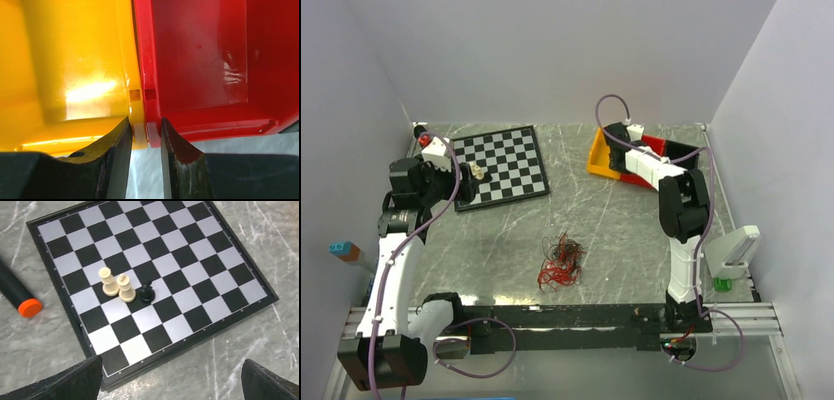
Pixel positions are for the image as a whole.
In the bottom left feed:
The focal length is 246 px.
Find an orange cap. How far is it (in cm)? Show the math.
Position in the image: (30, 308)
Edges: (21, 314), (39, 301)
Span in pixels = √((39 − 21)² + (314 − 301)²) = 22 px
Physical span ≈ 3.2 cm
Distance from the camera = focal length × physical span / span in pixels = 246 × 3.2 / 22 = 35.8 cm
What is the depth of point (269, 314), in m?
0.422
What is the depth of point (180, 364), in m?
0.385
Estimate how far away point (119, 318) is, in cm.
37.6
